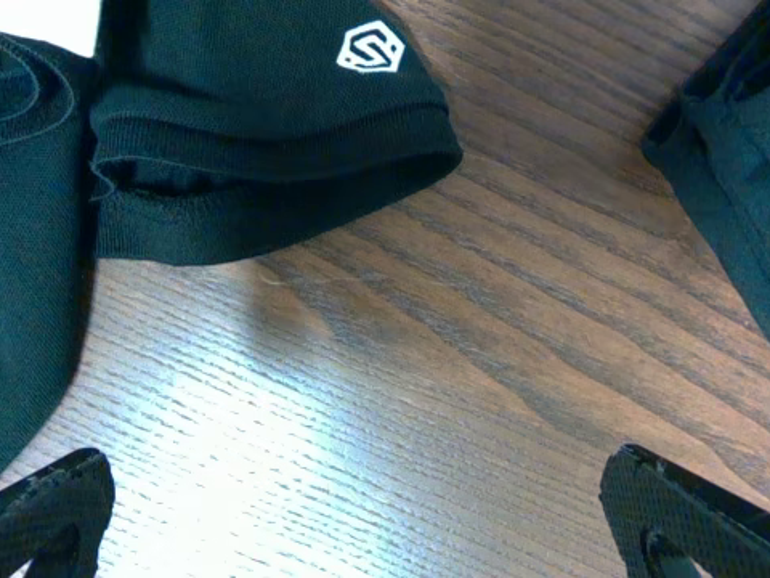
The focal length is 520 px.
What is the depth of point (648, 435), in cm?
17.0
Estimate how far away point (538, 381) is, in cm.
16.8
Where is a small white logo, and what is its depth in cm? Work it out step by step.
Location: (372, 48)
Endpoints: (346, 39), (401, 56)
Span in pixels = sqrt((401 - 346)^2 + (56 - 39)^2) = 58 px
Actual span ≈ 1.6 cm
Depth = focal length * actual span / span in pixels = 520 * 1.6 / 58 = 14.3 cm
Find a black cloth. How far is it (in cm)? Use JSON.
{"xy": [183, 151], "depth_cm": 14.2}
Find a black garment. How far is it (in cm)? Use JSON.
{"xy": [757, 145], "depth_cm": 13.7}
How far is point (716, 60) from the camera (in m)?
0.156
